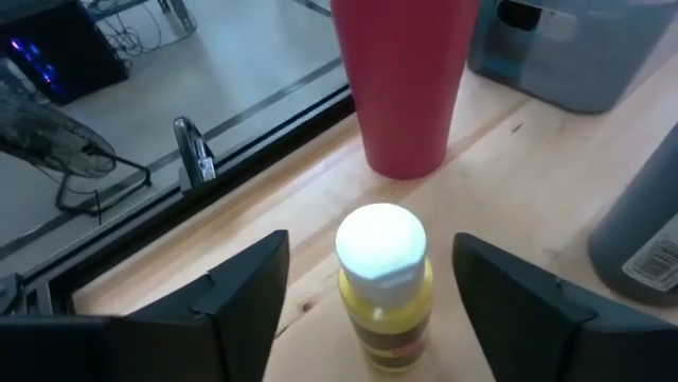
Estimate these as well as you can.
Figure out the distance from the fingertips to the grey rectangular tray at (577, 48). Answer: 21.6 cm
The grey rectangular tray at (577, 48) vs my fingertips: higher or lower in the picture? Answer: higher
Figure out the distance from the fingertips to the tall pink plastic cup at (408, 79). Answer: 10.5 cm
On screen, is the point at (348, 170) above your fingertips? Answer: yes
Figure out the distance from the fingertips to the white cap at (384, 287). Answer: 1.7 cm
